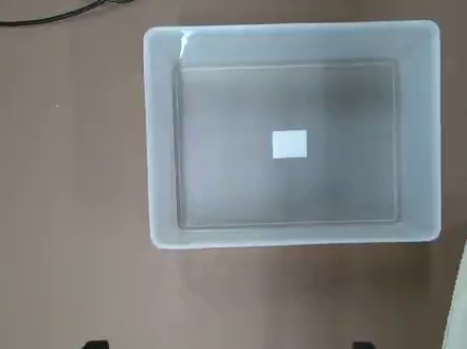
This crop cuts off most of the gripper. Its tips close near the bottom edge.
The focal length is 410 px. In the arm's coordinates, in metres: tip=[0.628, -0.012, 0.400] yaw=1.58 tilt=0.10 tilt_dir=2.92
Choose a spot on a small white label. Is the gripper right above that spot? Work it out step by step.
Small white label: at (289, 143)
Spot straight below the gripper: (247, 243)
Error right in the picture ≈ 0.057 m
Error up in the picture ≈ 0.133 m
Picture right, in the arm's axes = (cos(yaw), sin(yaw)) = (cos(1.58), sin(1.58)) = (-0.009, 1.000)
Picture up, in the arm's axes = (-sin(yaw), cos(yaw)) = (-1.000, -0.009)
Move = error right × picture right + error up × picture up = 0.057 × (-0.009, 1.000) + 0.133 × (-1.000, -0.009) = (-0.134, 0.056) m
New position = tip + move = (0.628, -0.012) + (-0.134, 0.056) = (0.494, 0.044) m
Distance to move = √((-0.134)² + 0.056²) = 0.145 m
Lined up (within 0.02 m)? 0.145 ≥ 0.02, so no
